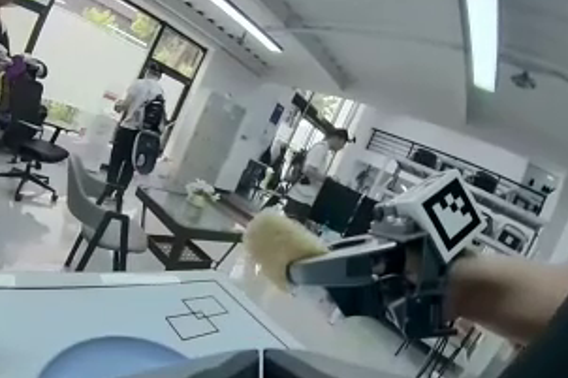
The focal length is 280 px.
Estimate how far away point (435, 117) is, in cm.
334.7
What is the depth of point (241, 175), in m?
5.224
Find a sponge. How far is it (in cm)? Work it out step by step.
Position in the image: (275, 241)
Edges: (258, 267), (299, 225)
Size in the image = √((299 - 258)² + (267 - 225)²) = 59 px
Real size ≈ 6.0 cm
Depth = focal length × real size / size in the image = 280 × 6.0 / 59 = 28.5 cm
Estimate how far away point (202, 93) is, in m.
4.280
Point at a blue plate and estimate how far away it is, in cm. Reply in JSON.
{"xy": [108, 358], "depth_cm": 36.0}
